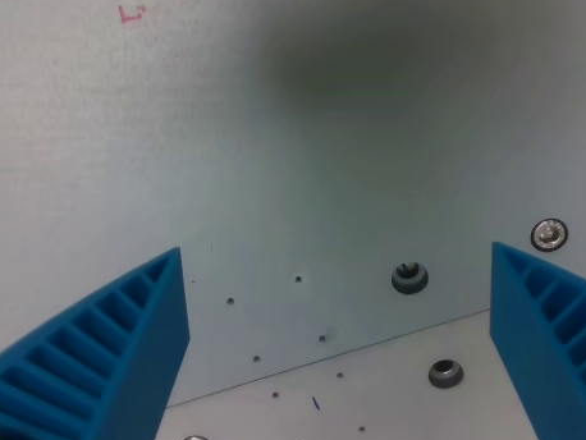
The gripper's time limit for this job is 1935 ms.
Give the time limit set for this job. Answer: 1935 ms
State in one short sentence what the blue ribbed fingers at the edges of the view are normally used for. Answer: They are used for gripping and picking up objects.
Judging from the image, how far is the spot at (321, 9) from the pale grey table near (71, 177)? Answer: 13.5 cm
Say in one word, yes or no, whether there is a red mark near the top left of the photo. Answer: Yes
I'd like the distance from the camera to the bright screw near (550, 234). Answer: 35.5 cm
Depth of the spot at (321, 9) from the viewer? Answer: 32.0 cm
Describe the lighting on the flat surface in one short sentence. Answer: The lighting is uneven, with a dark shadow near the top centre.
